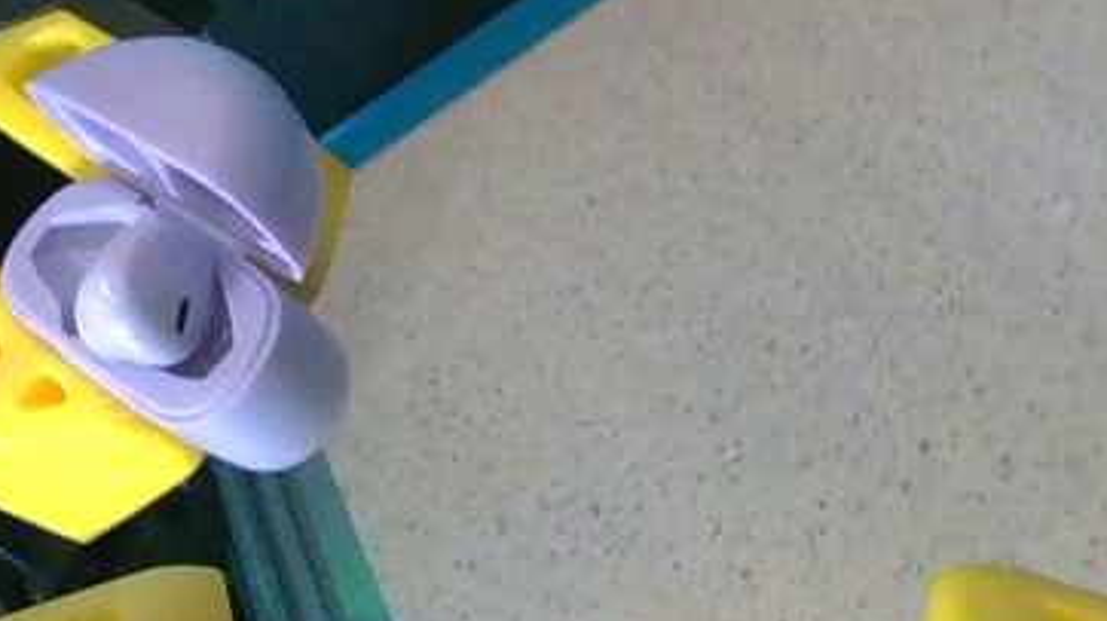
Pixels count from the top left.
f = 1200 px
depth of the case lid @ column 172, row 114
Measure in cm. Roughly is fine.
Maybe 13 cm.
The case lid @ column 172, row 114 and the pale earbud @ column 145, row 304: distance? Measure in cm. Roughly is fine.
2 cm
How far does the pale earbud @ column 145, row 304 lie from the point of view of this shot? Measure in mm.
I'd say 128 mm.
